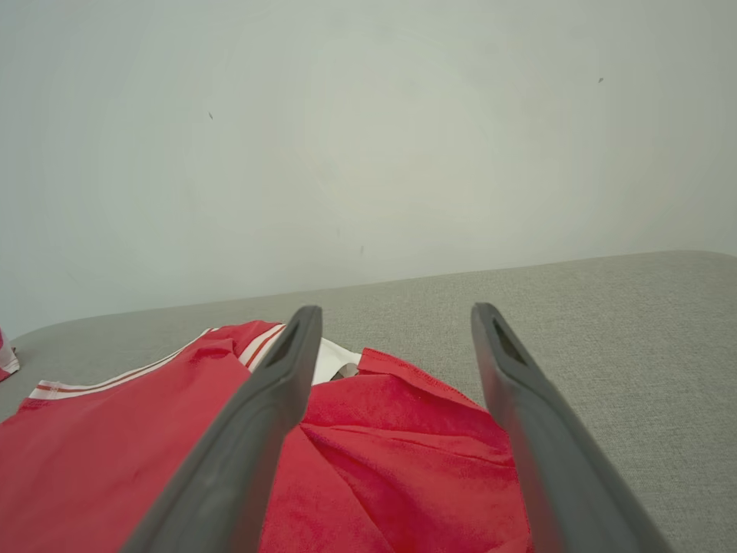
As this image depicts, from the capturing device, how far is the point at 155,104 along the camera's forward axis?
62.3 centimetres

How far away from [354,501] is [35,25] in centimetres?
82.2

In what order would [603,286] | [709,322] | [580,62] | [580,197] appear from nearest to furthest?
1. [709,322]
2. [603,286]
3. [580,62]
4. [580,197]

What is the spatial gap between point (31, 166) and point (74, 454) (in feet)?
2.157

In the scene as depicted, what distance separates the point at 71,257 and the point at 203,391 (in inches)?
26.16

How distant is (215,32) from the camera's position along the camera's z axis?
569 mm

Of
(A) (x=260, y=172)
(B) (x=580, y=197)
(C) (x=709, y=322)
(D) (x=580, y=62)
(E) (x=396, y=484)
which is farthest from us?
(A) (x=260, y=172)

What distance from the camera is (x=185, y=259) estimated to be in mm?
714

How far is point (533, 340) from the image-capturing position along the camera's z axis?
0.973ft

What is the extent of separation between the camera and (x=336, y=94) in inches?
22.28

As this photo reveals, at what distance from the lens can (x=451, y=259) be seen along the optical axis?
62.0 cm

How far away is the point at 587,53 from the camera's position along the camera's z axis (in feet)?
1.582

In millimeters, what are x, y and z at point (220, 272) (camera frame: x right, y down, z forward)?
(-265, -6, 712)

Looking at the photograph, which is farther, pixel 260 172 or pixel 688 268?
pixel 260 172

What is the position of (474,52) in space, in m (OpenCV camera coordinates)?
(0.145, -0.303, 0.511)

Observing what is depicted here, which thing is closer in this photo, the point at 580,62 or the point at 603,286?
the point at 603,286

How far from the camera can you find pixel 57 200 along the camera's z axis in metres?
0.719

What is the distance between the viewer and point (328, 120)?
0.581 meters

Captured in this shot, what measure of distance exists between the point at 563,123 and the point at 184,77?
1.831 ft

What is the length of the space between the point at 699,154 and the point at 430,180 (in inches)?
15.40

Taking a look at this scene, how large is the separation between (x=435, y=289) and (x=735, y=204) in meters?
0.493

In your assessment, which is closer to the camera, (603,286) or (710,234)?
(603,286)

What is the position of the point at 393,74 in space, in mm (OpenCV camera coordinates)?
(37, -283, 542)
